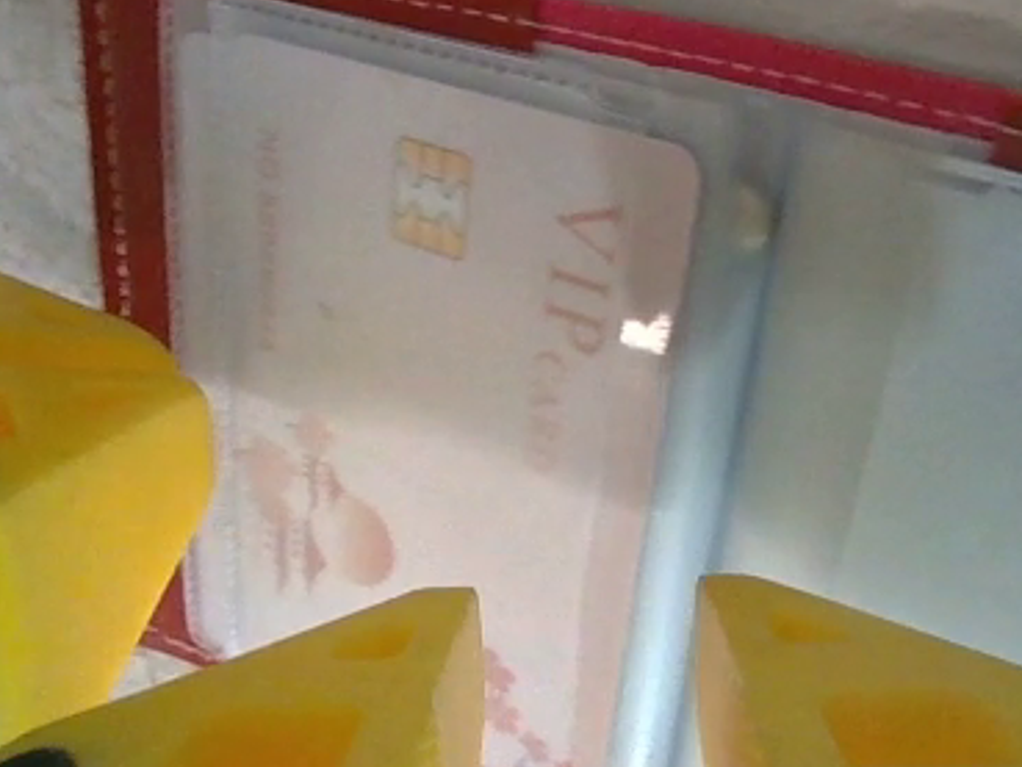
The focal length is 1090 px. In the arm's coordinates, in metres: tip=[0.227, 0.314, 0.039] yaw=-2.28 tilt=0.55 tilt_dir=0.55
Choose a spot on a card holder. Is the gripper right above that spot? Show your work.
Card holder: at (569, 305)
Spot straight below the gripper: (680, 528)
Offset right in the image ≈ -0.012 m
Offset up in the image ≈ 0.022 m
Image right, in the arm's axes = (cos(yaw), sin(yaw)) = (cos(-2.28), sin(-2.28)) = (-0.651, -0.759)
Image up, in the arm's axes = (-sin(yaw), cos(yaw)) = (0.759, -0.651)
Move = offset right × image right + offset up × image up = -0.012 × (-0.651, -0.759) + 0.022 × (0.759, -0.651) = (0.025, -0.005) m
Goal = tip + move = (0.227, 0.314) + (0.025, -0.005) = (0.252, 0.309) m
Length of the move = √(0.025² + (-0.005)²) = 0.025 m
Lined up (within 0.02 m)? 0.025 ≥ 0.02, so no
